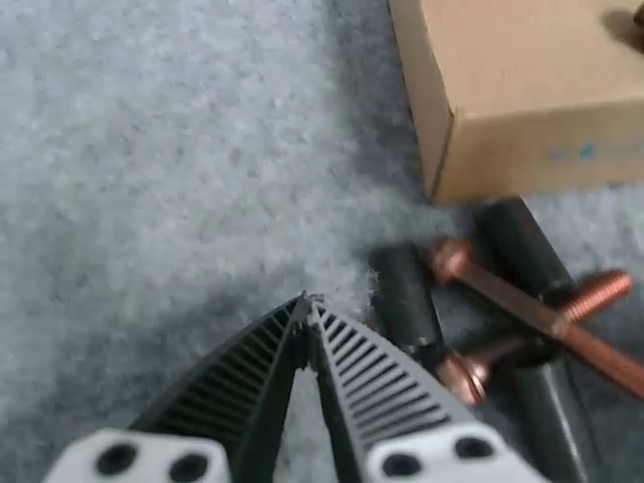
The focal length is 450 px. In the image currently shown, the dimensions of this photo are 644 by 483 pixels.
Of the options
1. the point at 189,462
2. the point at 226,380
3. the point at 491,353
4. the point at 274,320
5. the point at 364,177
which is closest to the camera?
the point at 189,462

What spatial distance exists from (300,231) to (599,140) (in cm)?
10.5

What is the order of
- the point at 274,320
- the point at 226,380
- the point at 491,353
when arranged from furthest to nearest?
the point at 491,353, the point at 274,320, the point at 226,380

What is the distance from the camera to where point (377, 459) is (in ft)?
0.24

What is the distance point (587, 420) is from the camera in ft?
0.42

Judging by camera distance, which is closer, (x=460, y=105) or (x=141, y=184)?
(x=460, y=105)

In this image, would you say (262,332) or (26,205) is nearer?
(262,332)

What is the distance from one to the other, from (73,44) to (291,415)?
219mm

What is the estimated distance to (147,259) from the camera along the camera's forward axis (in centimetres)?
18.1

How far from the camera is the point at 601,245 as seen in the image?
0.16m

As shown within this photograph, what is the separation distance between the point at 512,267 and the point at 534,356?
31mm

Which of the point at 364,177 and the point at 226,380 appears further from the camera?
the point at 364,177

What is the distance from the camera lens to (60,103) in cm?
22.2

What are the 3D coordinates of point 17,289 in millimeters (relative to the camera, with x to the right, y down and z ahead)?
(-122, 19, 182)

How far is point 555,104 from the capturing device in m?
0.13

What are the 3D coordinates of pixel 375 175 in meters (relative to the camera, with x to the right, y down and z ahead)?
(0.022, -0.027, 0.185)

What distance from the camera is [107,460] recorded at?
0.239ft

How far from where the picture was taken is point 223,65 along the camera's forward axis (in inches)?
8.65

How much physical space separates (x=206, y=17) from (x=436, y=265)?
7.01 inches

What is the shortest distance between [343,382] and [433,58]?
104 millimetres

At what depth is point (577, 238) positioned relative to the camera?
16.4cm

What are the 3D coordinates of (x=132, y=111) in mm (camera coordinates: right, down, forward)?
(-90, -61, 215)

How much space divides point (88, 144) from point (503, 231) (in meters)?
0.18
